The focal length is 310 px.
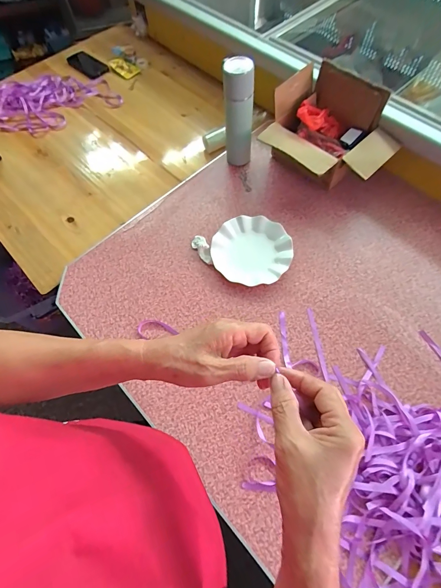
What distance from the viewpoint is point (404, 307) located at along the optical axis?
2.176 feet

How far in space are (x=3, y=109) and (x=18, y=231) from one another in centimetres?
52.8

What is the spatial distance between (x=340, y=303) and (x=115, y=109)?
37.04 inches

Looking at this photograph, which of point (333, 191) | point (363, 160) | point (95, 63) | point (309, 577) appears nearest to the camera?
point (309, 577)

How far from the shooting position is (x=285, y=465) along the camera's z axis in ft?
0.789

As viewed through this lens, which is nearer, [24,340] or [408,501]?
[24,340]

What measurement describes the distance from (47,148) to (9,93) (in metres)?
0.286

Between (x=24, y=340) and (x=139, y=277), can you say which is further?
(x=139, y=277)

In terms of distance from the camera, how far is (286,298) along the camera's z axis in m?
0.687

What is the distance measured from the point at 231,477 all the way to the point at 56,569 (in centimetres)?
43.2

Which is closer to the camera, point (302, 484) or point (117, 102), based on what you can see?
point (302, 484)

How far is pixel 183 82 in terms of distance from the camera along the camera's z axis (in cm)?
105.7

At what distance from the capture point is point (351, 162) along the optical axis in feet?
2.349

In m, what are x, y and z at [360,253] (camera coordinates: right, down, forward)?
(0.323, -0.092, 0.721)

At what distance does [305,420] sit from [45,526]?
20.8cm

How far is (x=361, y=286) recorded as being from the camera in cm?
68.8

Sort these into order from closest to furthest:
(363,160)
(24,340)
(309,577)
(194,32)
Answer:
(309,577)
(24,340)
(363,160)
(194,32)

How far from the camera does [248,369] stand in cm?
28.4

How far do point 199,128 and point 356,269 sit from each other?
2.196 feet

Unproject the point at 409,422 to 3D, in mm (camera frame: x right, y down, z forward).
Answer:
(338, 231, 560)

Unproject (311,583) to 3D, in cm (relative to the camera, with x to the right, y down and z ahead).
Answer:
(6.2, 19.8, 21.4)

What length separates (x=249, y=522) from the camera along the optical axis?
0.518 metres

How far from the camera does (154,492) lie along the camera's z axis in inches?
11.80
